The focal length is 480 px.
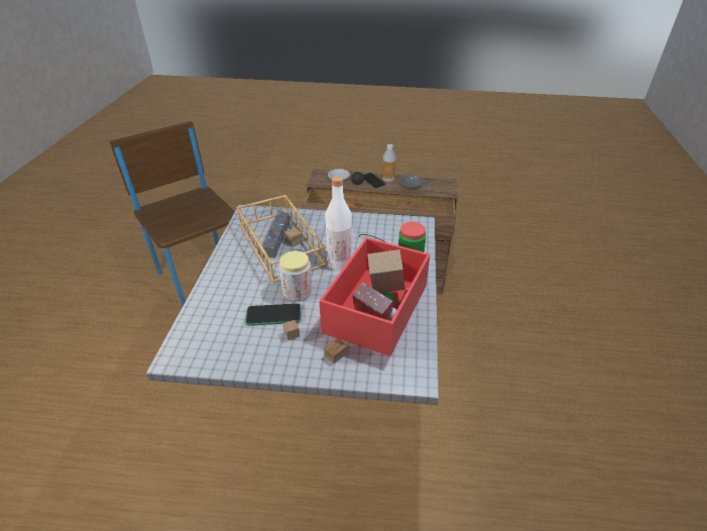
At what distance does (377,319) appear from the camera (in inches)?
46.02

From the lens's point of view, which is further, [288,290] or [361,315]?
[288,290]

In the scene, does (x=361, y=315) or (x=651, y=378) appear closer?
(x=361, y=315)

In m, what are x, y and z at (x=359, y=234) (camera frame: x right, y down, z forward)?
(0.020, -0.105, 1.640)

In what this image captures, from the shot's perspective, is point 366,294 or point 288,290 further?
point 288,290

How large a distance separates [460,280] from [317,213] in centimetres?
141.6

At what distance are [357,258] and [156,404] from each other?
1.41 metres

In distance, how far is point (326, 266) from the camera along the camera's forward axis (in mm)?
1515

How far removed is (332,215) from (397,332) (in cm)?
38.7

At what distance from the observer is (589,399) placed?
2231 mm

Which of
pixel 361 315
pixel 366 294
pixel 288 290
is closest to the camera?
pixel 361 315

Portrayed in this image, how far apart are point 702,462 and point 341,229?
6.160 ft

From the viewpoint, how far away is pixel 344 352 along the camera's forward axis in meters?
1.23

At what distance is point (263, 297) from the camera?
140.7cm

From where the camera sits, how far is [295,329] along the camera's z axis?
1263 millimetres

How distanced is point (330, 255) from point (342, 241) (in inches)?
2.84

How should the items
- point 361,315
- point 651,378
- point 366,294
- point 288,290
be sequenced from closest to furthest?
point 361,315
point 366,294
point 288,290
point 651,378

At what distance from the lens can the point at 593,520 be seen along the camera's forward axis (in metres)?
1.81

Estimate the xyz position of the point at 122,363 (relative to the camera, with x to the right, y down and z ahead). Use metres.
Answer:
(-1.147, 0.488, 2.420)

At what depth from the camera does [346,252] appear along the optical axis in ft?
4.79

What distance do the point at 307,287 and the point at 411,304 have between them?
302 millimetres

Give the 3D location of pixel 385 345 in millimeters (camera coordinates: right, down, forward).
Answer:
(81, 203, 1215)

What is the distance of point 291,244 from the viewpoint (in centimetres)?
158.5
